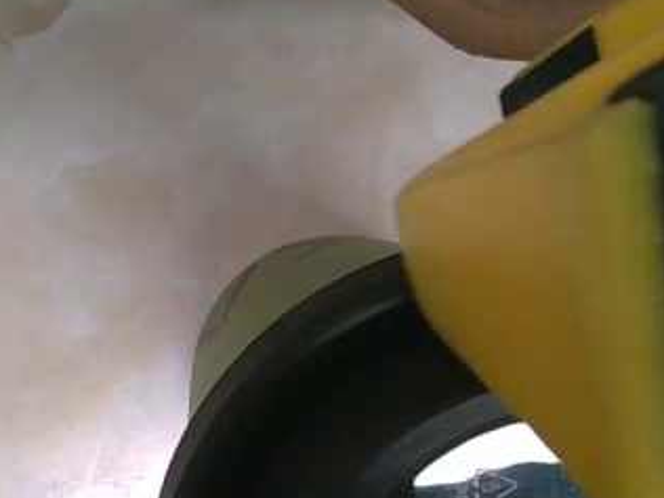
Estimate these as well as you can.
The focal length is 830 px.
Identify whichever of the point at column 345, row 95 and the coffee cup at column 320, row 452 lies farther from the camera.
That would be the point at column 345, row 95.

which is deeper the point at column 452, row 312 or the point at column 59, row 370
It's the point at column 59, row 370.

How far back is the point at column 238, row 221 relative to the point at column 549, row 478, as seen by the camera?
Estimated 10.6 centimetres.

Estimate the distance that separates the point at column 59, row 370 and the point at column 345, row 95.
It comes to 9.3 centimetres.

